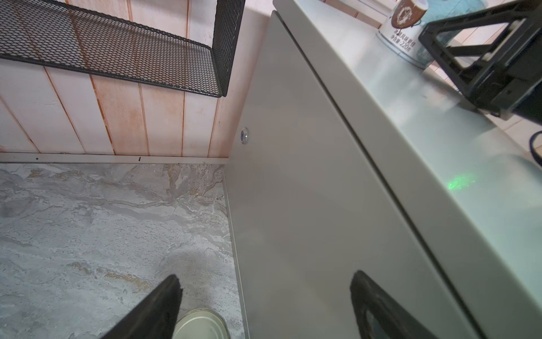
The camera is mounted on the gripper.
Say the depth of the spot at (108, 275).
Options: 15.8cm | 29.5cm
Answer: 29.5cm
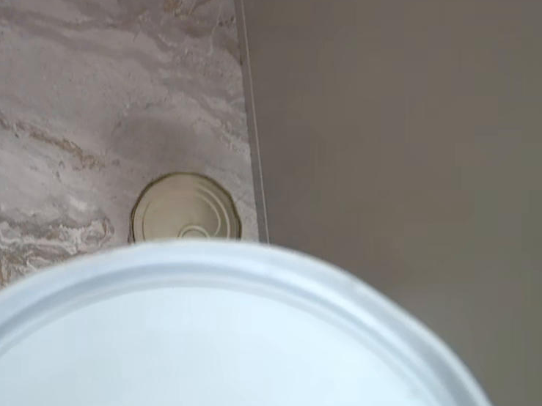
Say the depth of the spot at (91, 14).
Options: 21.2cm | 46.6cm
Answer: 46.6cm
